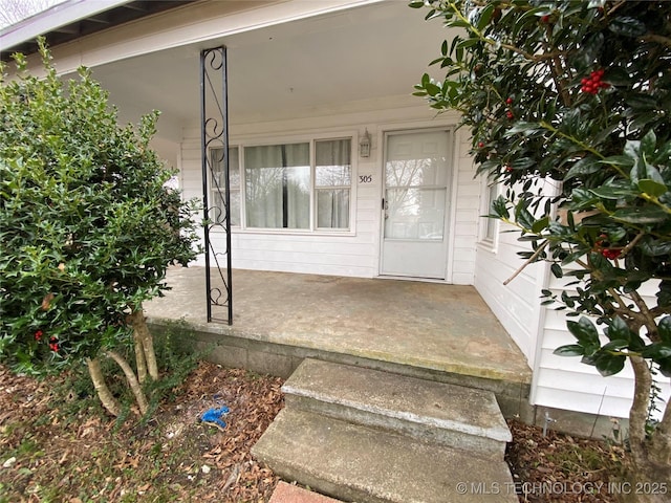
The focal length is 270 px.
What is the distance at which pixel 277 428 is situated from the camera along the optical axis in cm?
149

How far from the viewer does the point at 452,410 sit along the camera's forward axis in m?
1.42

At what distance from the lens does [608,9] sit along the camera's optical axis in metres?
0.64

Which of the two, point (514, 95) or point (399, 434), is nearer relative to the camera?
point (514, 95)

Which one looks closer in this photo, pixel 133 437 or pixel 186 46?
pixel 133 437

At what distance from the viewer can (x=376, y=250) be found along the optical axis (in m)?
3.76

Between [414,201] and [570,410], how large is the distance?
2.61 metres

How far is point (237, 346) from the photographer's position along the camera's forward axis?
7.05ft

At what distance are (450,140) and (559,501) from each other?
3.33 metres

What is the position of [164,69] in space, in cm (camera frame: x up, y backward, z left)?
(191, -286, 180)

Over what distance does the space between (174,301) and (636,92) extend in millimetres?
3354

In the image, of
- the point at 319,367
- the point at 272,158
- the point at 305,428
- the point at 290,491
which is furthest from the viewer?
the point at 272,158

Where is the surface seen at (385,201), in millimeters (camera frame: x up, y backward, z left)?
(675, -3699, -675)

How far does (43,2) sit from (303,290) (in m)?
5.96

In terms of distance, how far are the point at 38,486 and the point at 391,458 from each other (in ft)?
5.96

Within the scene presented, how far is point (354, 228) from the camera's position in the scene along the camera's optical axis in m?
3.83

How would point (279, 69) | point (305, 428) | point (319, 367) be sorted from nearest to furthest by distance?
point (305, 428) < point (319, 367) < point (279, 69)

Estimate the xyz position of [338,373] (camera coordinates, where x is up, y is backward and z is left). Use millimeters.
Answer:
(-780, -1741, -17)

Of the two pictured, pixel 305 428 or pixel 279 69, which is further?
pixel 279 69

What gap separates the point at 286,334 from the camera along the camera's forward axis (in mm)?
2020

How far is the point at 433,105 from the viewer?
3.33 feet

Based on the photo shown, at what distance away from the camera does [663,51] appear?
66 cm

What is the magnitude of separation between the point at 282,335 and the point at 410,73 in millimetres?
2934
